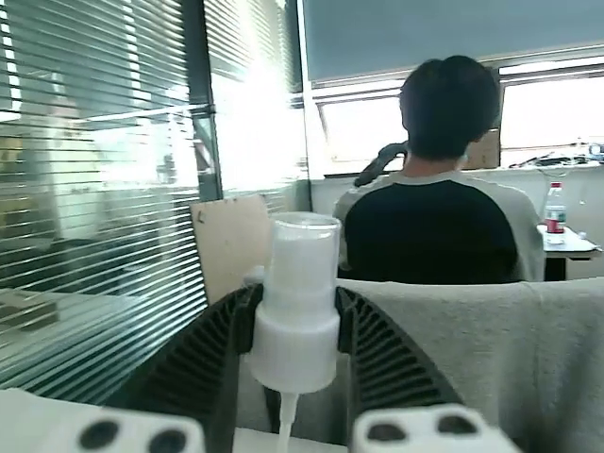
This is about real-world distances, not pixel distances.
- the spot at pixel [123, 94] ↔ the spot at pixel [347, 140] distance: 1.69 m.
- camera depth of the spot at pixel [501, 290]: 0.48 m.
- dist the spot at pixel [557, 177] to the spot at pixel [501, 290]: 2.24 m.
